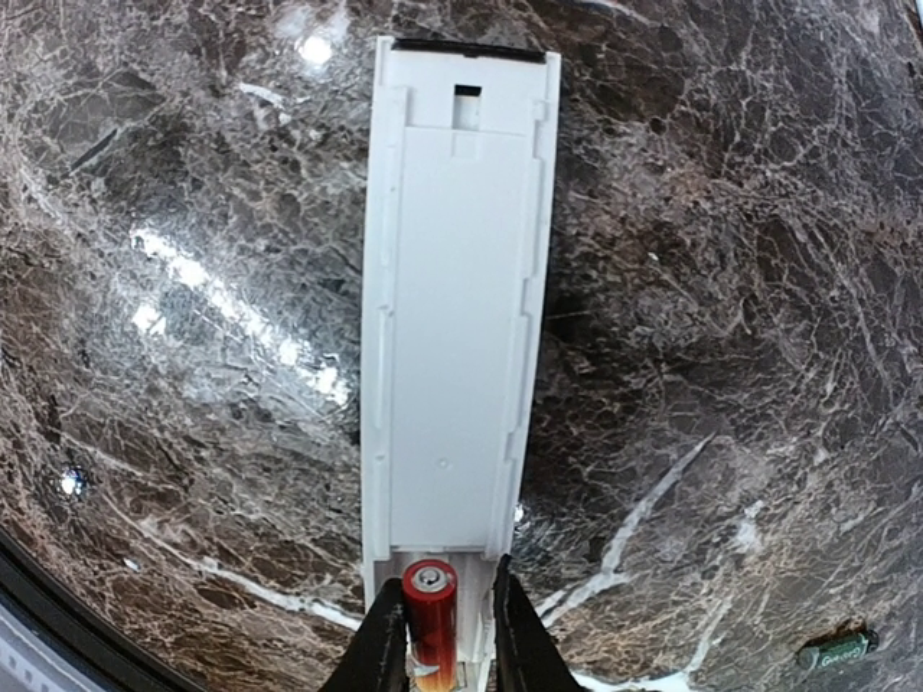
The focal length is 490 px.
> After flipping this image so left swaps with right, is the green battery at pixel x=825, y=652 on the left or right?
left
> If the red battery at pixel x=430, y=580 tows the green battery at pixel x=825, y=652 behind it, which way is the pair heading in the image, right or left?
left
